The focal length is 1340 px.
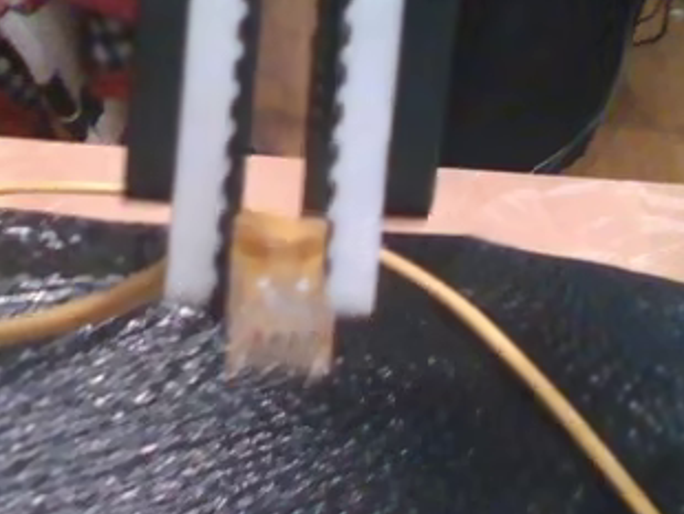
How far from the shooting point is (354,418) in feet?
1.724

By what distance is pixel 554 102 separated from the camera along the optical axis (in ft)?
5.979

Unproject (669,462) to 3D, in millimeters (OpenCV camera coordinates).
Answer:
(127, 80, 538)

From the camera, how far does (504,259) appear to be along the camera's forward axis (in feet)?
2.010

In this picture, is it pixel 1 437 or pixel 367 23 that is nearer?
pixel 367 23

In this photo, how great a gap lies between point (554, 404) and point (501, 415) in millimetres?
22

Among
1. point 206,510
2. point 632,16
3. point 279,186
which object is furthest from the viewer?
point 632,16

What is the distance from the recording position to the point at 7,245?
0.568 metres

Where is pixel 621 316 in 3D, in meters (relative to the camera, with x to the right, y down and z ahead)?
(0.120, 0.026, 0.596)

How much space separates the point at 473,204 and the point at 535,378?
0.705 ft

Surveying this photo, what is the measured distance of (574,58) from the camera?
1781mm

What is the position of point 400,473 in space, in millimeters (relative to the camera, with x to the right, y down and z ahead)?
(22, 82, 508)

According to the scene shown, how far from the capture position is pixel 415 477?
0.509 m

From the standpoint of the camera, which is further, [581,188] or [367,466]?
[581,188]

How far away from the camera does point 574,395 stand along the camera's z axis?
1.823ft

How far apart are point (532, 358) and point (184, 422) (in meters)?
0.152

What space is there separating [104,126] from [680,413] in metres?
0.919

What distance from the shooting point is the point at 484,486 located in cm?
51.1

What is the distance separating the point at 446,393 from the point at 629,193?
29.1cm

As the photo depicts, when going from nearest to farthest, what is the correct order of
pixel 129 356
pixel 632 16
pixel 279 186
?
pixel 129 356
pixel 279 186
pixel 632 16

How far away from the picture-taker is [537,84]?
70.66 inches

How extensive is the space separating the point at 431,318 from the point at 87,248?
150mm

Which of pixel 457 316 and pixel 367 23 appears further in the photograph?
pixel 457 316
